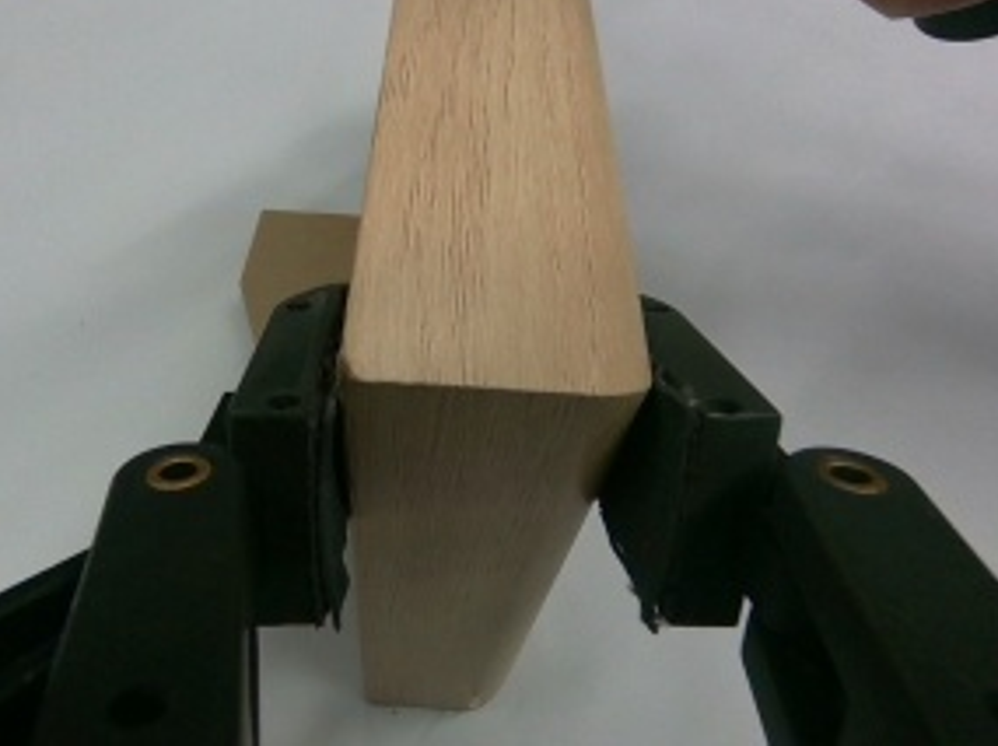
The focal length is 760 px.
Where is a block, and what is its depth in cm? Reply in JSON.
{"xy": [499, 169], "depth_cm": 9.1}
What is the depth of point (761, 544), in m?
0.07
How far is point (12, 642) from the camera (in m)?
0.07
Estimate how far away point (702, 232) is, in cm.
25.1
